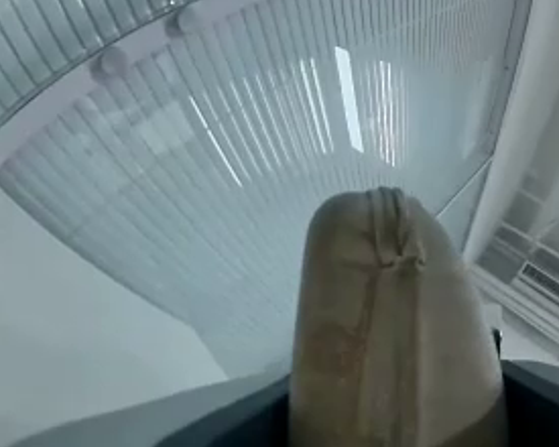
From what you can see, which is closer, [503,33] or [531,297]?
[503,33]

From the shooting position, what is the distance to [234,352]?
0.91 metres

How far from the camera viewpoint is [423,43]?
642 millimetres

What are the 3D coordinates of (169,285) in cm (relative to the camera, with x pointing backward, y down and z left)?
(-63.0, 11.9, 21.8)

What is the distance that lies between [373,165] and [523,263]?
3296 mm

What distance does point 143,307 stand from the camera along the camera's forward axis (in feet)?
1.83

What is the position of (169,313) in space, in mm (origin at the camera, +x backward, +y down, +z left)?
(-665, 184, 235)

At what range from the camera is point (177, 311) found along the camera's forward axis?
683 millimetres

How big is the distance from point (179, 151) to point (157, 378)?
1.053 ft

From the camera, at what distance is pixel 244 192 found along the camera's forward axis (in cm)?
61.8

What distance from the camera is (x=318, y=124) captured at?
623 mm

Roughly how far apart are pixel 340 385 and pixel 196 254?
59.2 cm

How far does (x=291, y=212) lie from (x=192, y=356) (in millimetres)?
368

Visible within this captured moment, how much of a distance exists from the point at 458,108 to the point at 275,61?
791 millimetres

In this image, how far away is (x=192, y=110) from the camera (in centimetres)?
46.5

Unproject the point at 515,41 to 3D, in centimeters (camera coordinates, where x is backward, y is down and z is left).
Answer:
(-88.2, -78.4, -89.9)

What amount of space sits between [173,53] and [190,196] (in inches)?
9.04

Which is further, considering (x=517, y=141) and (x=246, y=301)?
(x=517, y=141)

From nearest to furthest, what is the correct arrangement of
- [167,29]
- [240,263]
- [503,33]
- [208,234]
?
[167,29]
[208,234]
[240,263]
[503,33]

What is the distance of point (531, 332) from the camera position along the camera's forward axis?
9.448ft

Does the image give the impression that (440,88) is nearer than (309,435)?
No

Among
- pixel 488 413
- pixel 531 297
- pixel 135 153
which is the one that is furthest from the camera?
pixel 531 297

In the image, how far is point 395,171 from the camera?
0.91 metres
